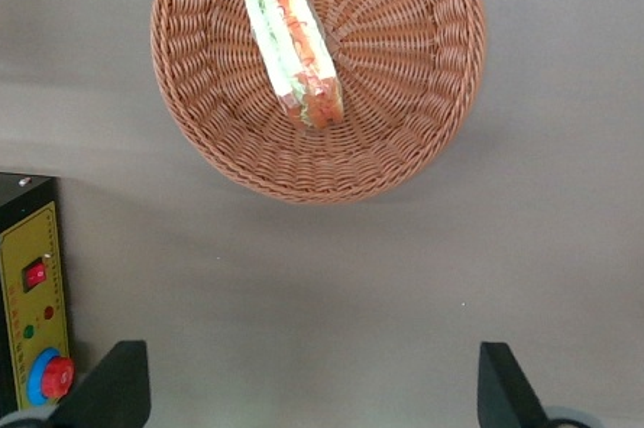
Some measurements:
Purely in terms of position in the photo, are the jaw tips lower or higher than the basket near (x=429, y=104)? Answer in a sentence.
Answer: In the photo, the jaw tips appear lower than the basket near (x=429, y=104).
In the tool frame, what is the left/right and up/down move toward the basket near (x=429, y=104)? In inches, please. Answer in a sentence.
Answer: To center the basket near (x=429, y=104) on the tool axis, the gripper moves 3.2in to the right and 2.1in up.
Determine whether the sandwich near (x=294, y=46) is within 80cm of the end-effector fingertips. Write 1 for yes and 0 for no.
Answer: 1
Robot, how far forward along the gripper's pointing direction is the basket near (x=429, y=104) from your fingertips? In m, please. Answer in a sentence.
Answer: Along the tool axis, the basket near (x=429, y=104) sits beyond the tool tip by 0.386m.
